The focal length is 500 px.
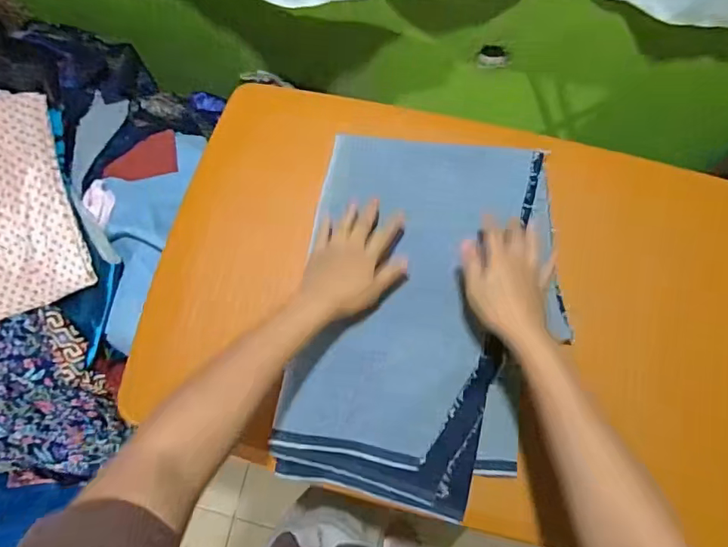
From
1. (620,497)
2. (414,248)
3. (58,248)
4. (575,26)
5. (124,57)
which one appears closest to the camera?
(620,497)

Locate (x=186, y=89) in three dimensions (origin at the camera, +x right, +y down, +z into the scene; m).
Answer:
(-0.432, -0.447, 1.214)

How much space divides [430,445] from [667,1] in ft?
2.525

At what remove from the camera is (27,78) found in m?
0.809

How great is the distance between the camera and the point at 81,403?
876 millimetres

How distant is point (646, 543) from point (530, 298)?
215 mm

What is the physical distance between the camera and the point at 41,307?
0.764 metres

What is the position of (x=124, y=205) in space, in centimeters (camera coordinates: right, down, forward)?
(-35.1, -10.0, 73.2)

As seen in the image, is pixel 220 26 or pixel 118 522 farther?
pixel 220 26

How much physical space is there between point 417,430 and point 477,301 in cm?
16.9

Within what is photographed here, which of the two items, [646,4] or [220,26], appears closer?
[646,4]

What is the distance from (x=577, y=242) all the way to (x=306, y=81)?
781 mm

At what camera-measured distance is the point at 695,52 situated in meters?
0.870

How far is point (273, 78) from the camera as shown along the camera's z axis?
1.225 metres

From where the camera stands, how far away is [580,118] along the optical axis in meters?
1.103

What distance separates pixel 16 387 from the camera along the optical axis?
2.758ft

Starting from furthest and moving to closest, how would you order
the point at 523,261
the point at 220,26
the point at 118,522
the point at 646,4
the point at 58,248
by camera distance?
the point at 220,26
the point at 646,4
the point at 58,248
the point at 523,261
the point at 118,522

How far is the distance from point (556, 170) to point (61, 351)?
837mm

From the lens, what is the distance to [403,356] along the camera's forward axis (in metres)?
0.556

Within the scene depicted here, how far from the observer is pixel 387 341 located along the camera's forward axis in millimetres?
555

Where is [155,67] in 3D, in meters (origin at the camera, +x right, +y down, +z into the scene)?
(-0.480, -0.475, 1.154)

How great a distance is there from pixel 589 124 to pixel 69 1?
1123 millimetres

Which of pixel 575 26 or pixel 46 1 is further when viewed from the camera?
pixel 46 1
